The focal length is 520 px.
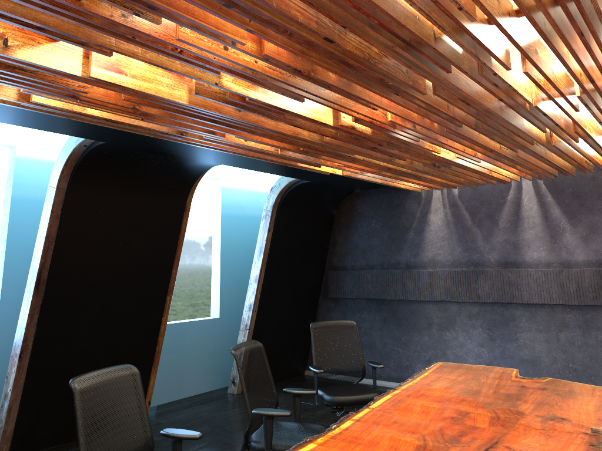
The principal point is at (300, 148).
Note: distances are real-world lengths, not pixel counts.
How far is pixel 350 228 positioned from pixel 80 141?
4.99 m

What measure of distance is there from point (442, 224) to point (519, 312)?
1.58m

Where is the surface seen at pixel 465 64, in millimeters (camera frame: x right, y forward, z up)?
(941, 2952, 478)

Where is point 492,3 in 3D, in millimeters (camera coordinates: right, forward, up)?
(861, 2312, 648)

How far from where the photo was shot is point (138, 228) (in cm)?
597

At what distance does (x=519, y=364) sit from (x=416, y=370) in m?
1.51

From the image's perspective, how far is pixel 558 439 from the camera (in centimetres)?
304

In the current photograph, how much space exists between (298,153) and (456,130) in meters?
1.67

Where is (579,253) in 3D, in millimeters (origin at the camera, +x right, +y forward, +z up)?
(3575, 6608, -1349)

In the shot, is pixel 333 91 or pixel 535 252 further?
pixel 535 252

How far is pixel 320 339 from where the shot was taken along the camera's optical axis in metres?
5.65

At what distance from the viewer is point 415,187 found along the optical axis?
7.51 m

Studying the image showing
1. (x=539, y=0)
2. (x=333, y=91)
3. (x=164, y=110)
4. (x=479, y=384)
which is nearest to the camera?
(x=539, y=0)

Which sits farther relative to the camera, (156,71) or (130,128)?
(130,128)

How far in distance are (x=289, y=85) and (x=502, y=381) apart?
3340 millimetres

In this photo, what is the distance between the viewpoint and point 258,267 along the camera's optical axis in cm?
772

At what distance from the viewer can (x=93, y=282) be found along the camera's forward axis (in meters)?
5.61

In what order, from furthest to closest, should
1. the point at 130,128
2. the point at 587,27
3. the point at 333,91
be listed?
1. the point at 130,128
2. the point at 333,91
3. the point at 587,27

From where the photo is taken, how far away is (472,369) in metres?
5.08

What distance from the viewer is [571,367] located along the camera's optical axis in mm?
6460

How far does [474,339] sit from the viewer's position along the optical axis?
7227 millimetres

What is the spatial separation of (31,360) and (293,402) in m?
2.76
